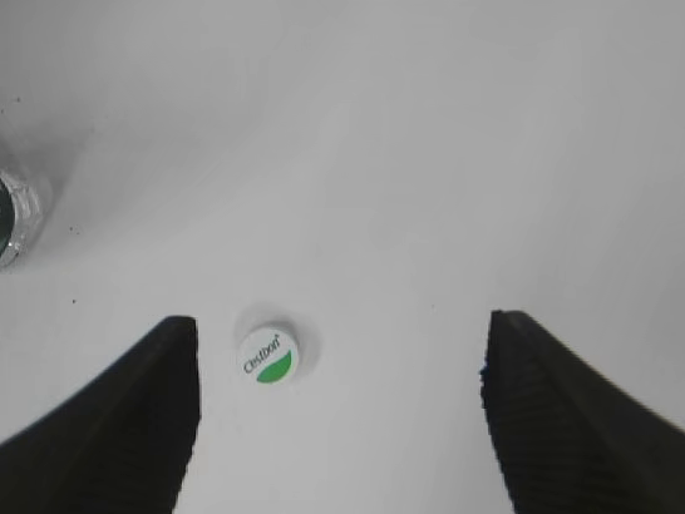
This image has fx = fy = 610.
The image puts the spot at column 624, row 147 at a depth of 31.0 centimeters.
Between the spot at column 172, row 394 and the spot at column 92, row 468, the one closer to the camera is the spot at column 92, row 468.
The depth of the spot at column 6, row 181 is 28.3 centimeters.
The scene depth at the spot at column 143, row 370 is 9.5 centimeters.
